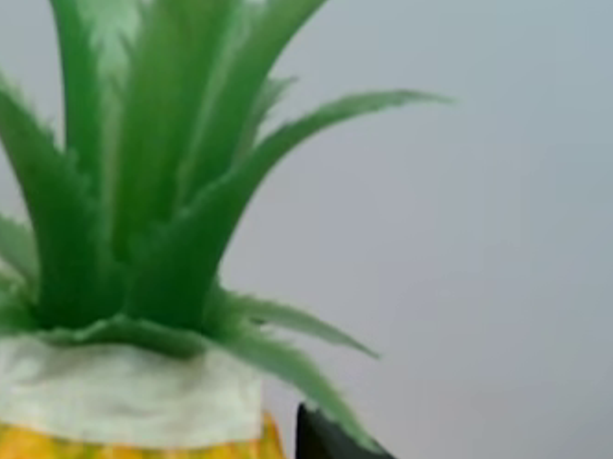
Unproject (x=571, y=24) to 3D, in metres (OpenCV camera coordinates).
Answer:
(0.097, -0.076, 0.281)

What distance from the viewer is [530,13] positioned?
0.278 meters

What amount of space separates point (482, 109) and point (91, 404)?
245 millimetres

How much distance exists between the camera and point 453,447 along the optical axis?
1.374ft

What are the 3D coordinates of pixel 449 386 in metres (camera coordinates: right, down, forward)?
(0.074, 0.083, 0.390)

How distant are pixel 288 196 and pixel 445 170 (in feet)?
0.220

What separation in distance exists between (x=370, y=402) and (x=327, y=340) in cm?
6.5

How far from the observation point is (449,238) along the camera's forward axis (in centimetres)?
33.5

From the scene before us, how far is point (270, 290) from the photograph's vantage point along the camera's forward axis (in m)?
0.348

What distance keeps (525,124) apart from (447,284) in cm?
8.6

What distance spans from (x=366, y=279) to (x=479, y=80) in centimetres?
10.6

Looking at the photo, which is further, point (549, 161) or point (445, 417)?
point (445, 417)

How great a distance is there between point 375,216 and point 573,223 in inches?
3.40

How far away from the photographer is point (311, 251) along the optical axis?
336 millimetres

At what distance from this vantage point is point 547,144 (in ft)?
1.017

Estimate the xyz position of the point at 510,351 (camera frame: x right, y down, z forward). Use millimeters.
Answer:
(101, 62, 377)

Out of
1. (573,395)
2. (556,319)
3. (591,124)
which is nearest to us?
(591,124)

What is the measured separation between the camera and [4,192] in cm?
31.0

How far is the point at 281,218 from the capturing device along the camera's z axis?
32.5 cm

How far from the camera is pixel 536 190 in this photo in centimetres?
32.3

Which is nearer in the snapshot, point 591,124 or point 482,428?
point 591,124

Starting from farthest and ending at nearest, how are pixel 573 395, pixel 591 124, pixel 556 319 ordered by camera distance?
pixel 573 395, pixel 556 319, pixel 591 124
